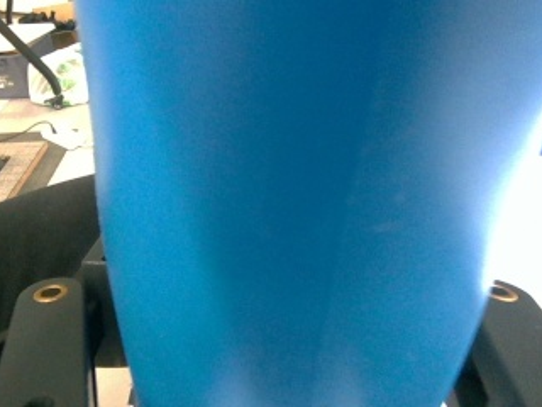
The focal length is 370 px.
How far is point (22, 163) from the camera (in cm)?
158.4
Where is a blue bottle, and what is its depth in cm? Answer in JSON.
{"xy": [317, 128], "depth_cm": 3.9}
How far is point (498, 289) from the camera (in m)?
0.076
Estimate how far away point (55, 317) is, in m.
0.069
